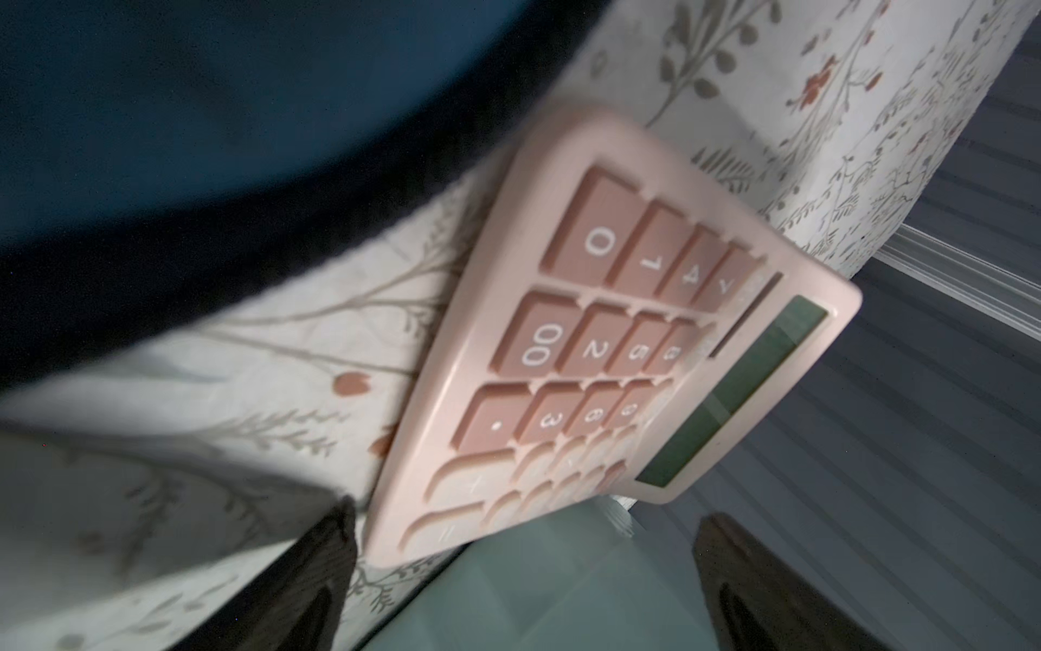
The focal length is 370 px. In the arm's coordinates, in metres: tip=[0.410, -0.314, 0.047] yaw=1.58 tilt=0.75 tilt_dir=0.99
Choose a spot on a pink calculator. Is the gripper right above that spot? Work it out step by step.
Pink calculator: pixel (641, 315)
Spot straight below the gripper: (491, 488)
Offset right in the image ≈ 0.043 m
Offset up in the image ≈ 0.042 m
Image right, in the arm's axes = (cos(yaw), sin(yaw)) = (cos(1.58), sin(1.58)) = (-0.009, 1.000)
Image up, in the arm's axes = (-sin(yaw), cos(yaw)) = (-1.000, -0.009)
Move = offset right × image right + offset up × image up = 0.043 × (-0.009, 1.000) + 0.042 × (-1.000, -0.009) = (-0.042, 0.043) m
Goal = tip + move = (0.410, -0.314) + (-0.042, 0.043) = (0.368, -0.271) m
Distance to move = √((-0.042)² + 0.043²) = 0.060 m
Lined up (within 0.02 m)? 0.060 ≥ 0.02, so no
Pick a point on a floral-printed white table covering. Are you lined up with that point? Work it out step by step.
Floral-printed white table covering: pixel (179, 455)
Spot straight below the gripper: (491, 488)
Offset right in the image ≈ -0.043 m
Offset up in the image ≈ 0.049 m
Image right, in the arm's axes = (cos(yaw), sin(yaw)) = (cos(1.58), sin(1.58)) = (-0.009, 1.000)
Image up, in the arm's axes = (-sin(yaw), cos(yaw)) = (-1.000, -0.009)
Move = offset right × image right + offset up × image up = -0.043 × (-0.009, 1.000) + 0.049 × (-1.000, -0.009) = (-0.049, -0.043) m
Goal = tip + move = (0.410, -0.314) + (-0.049, -0.043) = (0.361, -0.357) m
Distance to move = √((-0.049)² + (-0.043)²) = 0.065 m
Lined up (within 0.02 m)? 0.065 ≥ 0.02, so no
